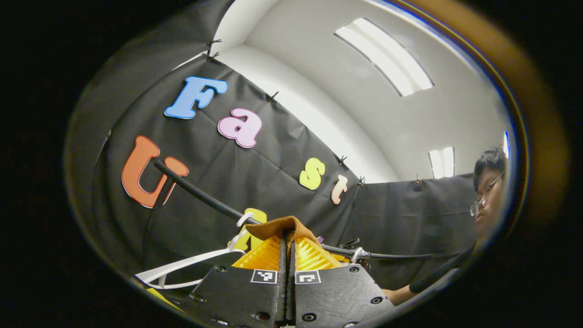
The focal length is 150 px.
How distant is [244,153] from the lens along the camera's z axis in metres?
0.629

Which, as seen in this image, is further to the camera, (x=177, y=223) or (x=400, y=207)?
(x=400, y=207)

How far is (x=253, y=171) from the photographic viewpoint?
646 millimetres

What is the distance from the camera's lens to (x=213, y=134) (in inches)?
21.95

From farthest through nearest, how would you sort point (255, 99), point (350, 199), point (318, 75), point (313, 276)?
point (318, 75) → point (350, 199) → point (255, 99) → point (313, 276)

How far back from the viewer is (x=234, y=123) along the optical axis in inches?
24.01

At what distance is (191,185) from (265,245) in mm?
170

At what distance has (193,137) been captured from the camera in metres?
0.510

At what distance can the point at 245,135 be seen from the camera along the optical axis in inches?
25.12

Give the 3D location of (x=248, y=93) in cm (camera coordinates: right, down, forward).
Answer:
(-22.0, -44.2, 65.4)

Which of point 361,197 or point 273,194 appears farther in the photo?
point 361,197

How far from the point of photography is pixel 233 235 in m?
0.542

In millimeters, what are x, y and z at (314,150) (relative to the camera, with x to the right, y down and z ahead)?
(144, -117, 864)

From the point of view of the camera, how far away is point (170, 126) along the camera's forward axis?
1.471 ft

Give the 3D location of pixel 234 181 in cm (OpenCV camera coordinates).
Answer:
(-23.8, 6.8, 59.2)

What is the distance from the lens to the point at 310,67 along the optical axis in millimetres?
1476

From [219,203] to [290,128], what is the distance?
2.220ft

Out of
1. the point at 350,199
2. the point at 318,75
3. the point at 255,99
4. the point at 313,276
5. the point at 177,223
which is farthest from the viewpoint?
the point at 318,75

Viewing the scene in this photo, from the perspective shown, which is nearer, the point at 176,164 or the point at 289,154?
the point at 176,164

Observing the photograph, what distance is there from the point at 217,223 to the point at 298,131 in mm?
683

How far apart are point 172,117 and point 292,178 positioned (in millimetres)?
694

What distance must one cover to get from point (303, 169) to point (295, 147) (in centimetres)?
14.4

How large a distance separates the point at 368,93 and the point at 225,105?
1.659m
